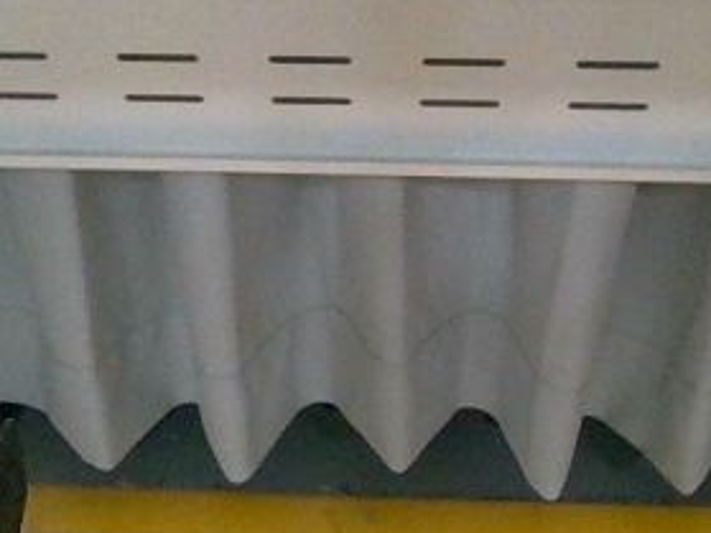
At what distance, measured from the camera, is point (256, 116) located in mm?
578

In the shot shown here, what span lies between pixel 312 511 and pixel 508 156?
34.1cm

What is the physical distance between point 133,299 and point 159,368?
0.070 meters

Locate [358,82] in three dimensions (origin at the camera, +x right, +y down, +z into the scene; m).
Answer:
(0.001, -0.103, 0.567)

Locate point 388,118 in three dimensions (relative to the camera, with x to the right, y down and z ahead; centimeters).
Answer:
(1.9, -8.6, 58.5)

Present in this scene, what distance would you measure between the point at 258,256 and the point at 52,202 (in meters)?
0.149

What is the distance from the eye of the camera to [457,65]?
0.558 meters

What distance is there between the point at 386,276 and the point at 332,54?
20.9 centimetres

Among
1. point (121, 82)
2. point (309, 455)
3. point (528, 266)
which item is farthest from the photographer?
point (309, 455)

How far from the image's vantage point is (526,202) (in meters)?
0.686

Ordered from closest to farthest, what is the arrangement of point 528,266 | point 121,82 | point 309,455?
point 121,82 < point 528,266 < point 309,455

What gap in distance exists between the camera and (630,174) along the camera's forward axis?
0.618 m

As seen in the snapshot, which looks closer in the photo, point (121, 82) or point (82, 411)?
point (121, 82)

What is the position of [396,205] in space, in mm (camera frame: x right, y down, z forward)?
(27, -42, 684)

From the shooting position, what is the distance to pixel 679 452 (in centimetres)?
79.7

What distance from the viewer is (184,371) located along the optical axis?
81.6 cm

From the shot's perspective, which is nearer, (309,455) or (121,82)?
(121,82)

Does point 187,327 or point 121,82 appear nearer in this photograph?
point 121,82

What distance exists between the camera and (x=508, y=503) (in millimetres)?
800

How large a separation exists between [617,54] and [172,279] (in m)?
0.374

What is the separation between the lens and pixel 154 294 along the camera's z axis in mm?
773

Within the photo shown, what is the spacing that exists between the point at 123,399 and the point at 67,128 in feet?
0.927

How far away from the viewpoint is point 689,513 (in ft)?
2.597
